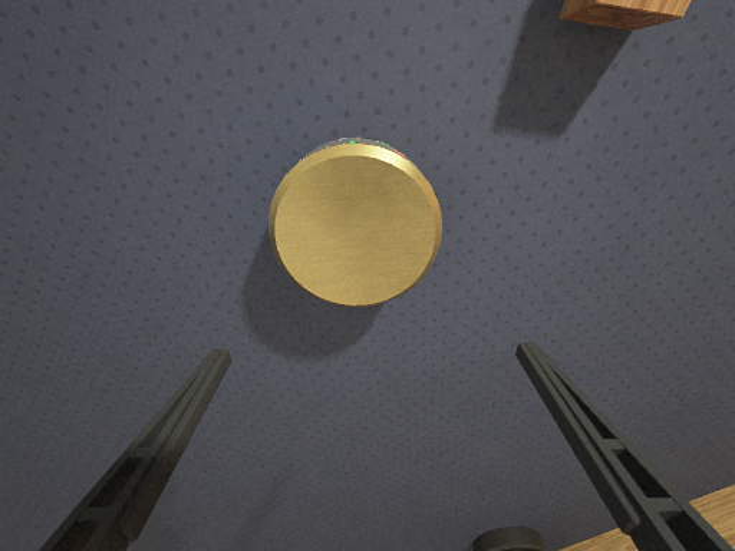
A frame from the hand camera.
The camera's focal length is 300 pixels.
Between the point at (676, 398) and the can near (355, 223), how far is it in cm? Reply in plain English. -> A string stretched from the can near (355, 223) to the point at (676, 398) would measure 32.5 centimetres.
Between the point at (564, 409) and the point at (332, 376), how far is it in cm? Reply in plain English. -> A string stretched from the point at (332, 376) to the point at (564, 409) would measure 19.8 centimetres.
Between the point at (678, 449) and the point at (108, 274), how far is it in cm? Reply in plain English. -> A string stretched from the point at (108, 274) to the point at (678, 449) would measure 51.7 centimetres.
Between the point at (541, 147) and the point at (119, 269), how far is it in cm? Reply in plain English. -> A string stretched from the point at (119, 269) to the point at (541, 147) would measure 25.8 centimetres.
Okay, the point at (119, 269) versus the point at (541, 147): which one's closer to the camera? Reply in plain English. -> The point at (119, 269) and the point at (541, 147) differ in depth, and the closer of them is the point at (541, 147).
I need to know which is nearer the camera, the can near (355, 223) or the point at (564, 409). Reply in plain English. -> Measured from the camera, the closer of the can near (355, 223) and the point at (564, 409) is the point at (564, 409).
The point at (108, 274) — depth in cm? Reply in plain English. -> The camera's distance to the point at (108, 274) comes out to 19.3 centimetres.
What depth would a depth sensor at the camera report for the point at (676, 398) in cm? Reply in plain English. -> The estimated depth of the point at (676, 398) from the camera is 26.0 centimetres.
